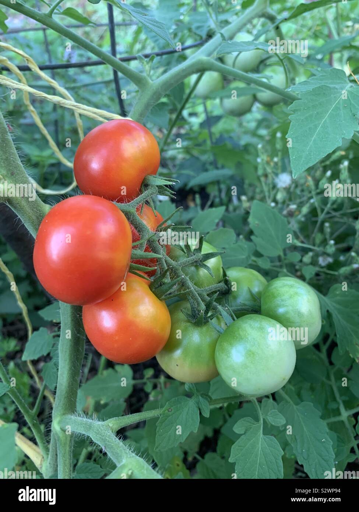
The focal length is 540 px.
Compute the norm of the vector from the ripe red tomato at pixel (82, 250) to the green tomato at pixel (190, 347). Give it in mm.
Around 70 mm.
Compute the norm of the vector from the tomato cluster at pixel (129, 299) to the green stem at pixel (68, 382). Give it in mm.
Around 62 mm.
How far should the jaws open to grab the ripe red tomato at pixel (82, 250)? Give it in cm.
Approximately 4.0 cm.
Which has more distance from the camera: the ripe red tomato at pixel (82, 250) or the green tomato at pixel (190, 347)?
I'd go with the green tomato.
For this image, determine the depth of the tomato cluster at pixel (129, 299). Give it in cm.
The tomato cluster at pixel (129, 299) sits about 21.5 cm away.
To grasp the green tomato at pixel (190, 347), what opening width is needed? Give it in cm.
Roughly 3.6 cm.
